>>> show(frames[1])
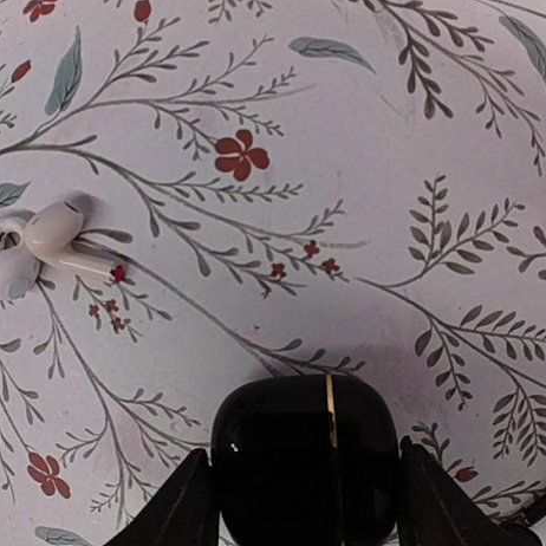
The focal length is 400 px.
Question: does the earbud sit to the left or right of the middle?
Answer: left

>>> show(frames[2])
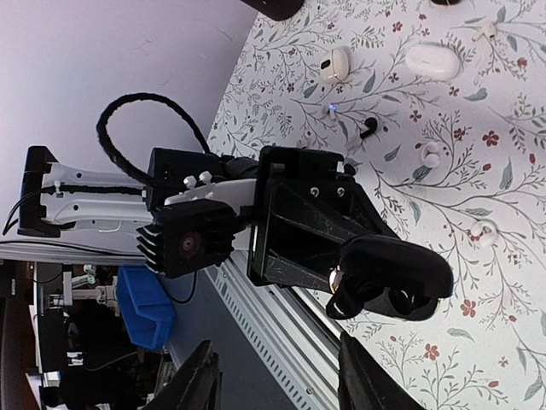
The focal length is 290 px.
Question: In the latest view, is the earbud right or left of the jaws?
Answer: right

